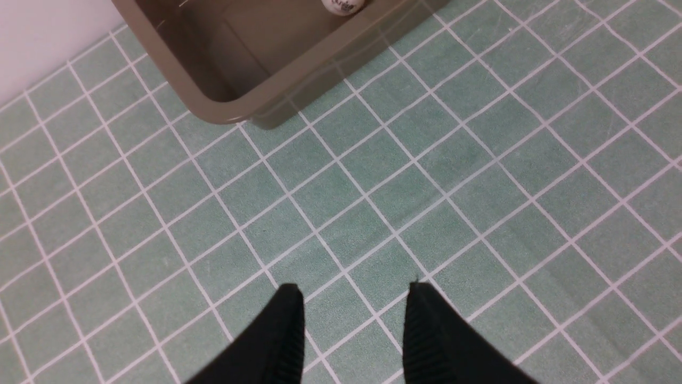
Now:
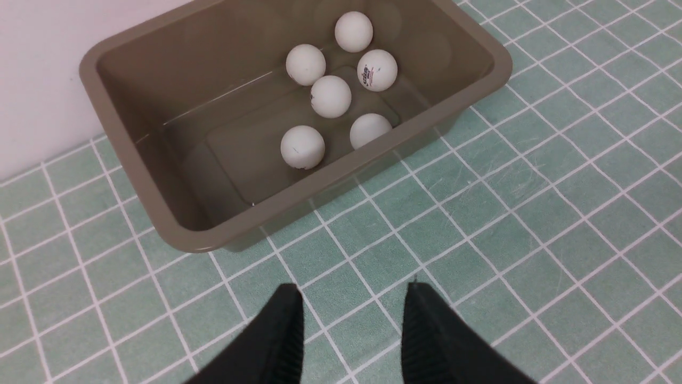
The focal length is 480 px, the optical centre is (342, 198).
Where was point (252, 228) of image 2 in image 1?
[280, 93]
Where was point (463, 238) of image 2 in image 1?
[506, 90]
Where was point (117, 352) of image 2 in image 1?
[171, 232]
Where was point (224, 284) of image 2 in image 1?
[262, 161]
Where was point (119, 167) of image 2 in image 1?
[143, 56]
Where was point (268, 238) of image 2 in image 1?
[300, 112]
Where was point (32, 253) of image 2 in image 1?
[76, 150]
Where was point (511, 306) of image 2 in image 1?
[559, 154]
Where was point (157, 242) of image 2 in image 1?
[191, 128]
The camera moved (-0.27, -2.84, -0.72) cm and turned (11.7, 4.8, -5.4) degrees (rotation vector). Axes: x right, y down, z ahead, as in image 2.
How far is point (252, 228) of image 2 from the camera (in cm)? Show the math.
Match in image 1: (280, 93)
Lens distortion: small
Without the rotation = (280, 93) rotated by (-11.7, -4.8, 5.4) degrees = (246, 185)
Parallax in y = 185 - 228 = -43 px
Pixels from centre = 185 - 198 = -13 px
Depth = (focal length * move down - pixels from centre * move ahead) / parallax = (480 * (-2.84) - (-13) * (-0.72)) / (-43) = (-1363.2 - 9.36) / (-43) = -1372.56 / (-43) = 31.9 cm
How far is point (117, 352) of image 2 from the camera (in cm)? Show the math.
Match in image 1: (171, 232)
Lens distortion: small
Without the rotation = (171, 232) rotated by (-11.7, -4.8, 5.4) degrees = (110, 317)
Parallax in y = 317 - 352 = -35 px
Pixels from centre = 317 - 198 = 119 px
Depth = (focal length * move down - pixels from centre * move ahead) / parallax = (480 * (-2.84) - 119 * (-0.72)) / (-35) = (-1363.2 - (-85.68)) / (-35) = -1277.52 / (-35) = 36.5 cm
